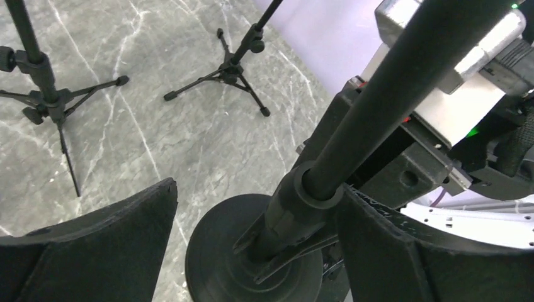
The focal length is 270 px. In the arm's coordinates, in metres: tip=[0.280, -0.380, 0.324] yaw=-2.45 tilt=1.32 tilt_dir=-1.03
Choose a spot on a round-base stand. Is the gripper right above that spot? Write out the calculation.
Round-base stand: pixel (221, 272)
Going straight down, the gripper lands at: (205, 209)
Offset right in the image ≈ 0.011 m
Offset up in the image ≈ -0.046 m
Image right, in the arm's axes = (cos(yaw), sin(yaw)) = (cos(-2.45), sin(-2.45)) = (-0.770, -0.638)
Image up, in the arm's axes = (-sin(yaw), cos(yaw)) = (0.638, -0.770)
Move = offset right × image right + offset up × image up = 0.011 × (-0.770, -0.638) + (-0.046) × (0.638, -0.770) = (-0.038, 0.028) m
Goal = tip + move = (0.280, -0.380) + (-0.038, 0.028) = (0.242, -0.352) m
Length of the move = √((-0.038)² + 0.028²) = 0.047 m
Lined up (within 0.02 m)? 0.047 ≥ 0.02, so no
